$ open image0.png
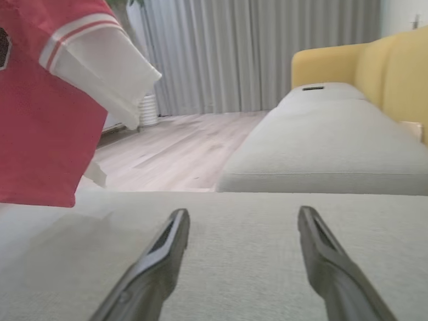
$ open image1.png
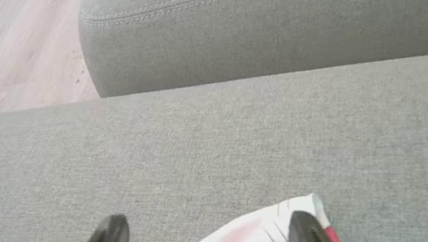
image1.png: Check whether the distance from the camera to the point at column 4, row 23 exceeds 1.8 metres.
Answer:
no
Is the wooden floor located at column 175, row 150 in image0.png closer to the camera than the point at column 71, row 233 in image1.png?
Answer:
no
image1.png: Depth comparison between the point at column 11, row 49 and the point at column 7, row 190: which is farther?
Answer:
the point at column 11, row 49
